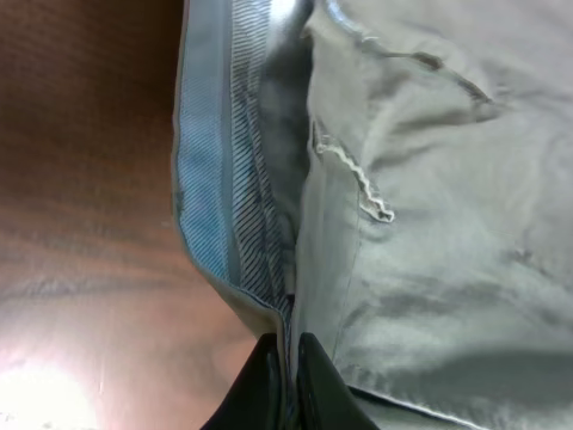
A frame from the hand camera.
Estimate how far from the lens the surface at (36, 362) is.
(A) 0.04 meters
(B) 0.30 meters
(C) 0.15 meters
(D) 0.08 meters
(C)
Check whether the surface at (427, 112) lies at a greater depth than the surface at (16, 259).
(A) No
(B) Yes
(B)
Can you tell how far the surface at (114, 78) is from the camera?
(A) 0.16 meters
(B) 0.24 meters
(A)
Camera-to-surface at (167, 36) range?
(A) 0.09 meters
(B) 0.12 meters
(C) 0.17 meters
(C)
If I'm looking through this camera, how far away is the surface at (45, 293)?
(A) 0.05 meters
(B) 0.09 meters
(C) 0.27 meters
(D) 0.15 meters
(D)
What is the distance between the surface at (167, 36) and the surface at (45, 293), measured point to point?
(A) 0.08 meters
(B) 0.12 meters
(B)
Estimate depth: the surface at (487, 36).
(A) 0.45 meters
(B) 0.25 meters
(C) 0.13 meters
(B)
